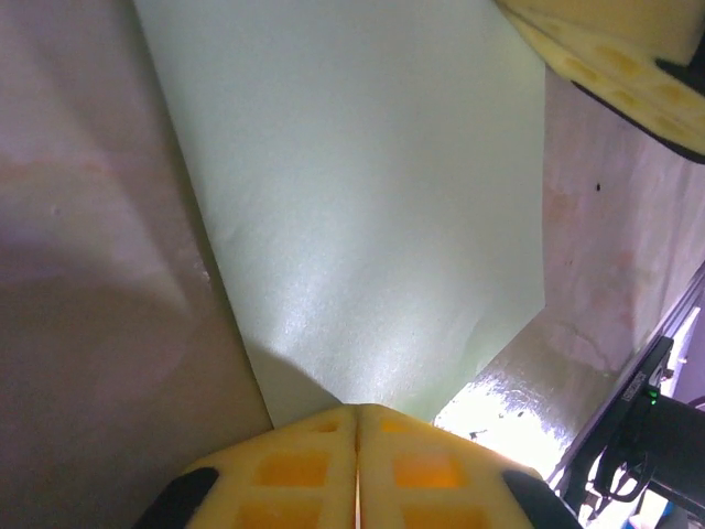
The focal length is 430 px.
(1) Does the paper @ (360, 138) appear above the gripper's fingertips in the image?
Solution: yes
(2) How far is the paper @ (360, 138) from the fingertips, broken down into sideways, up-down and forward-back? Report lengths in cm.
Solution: right by 0.0 centimetres / up by 5.5 centimetres / forward by 0.6 centimetres
